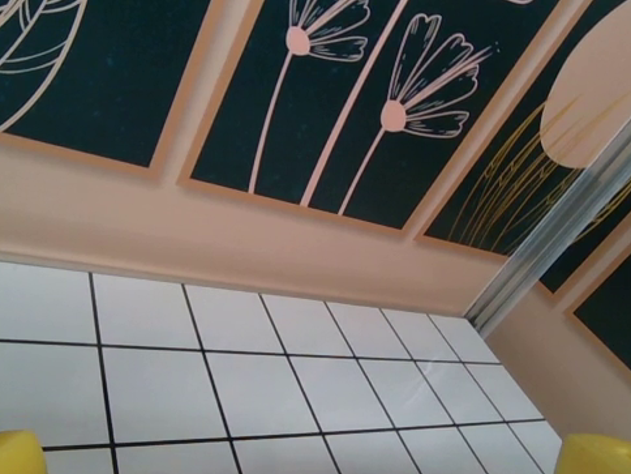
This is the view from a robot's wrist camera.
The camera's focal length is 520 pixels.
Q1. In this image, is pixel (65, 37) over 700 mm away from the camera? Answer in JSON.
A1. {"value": false}

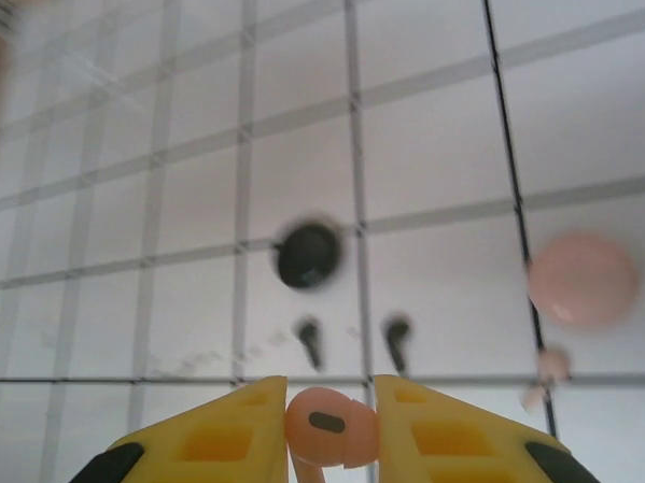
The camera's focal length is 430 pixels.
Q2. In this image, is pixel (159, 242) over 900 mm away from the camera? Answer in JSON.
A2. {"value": false}

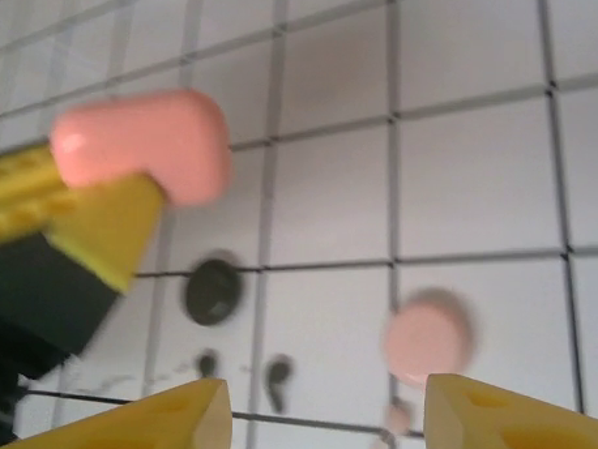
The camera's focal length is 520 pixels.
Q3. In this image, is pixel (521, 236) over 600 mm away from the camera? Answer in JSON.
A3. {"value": false}

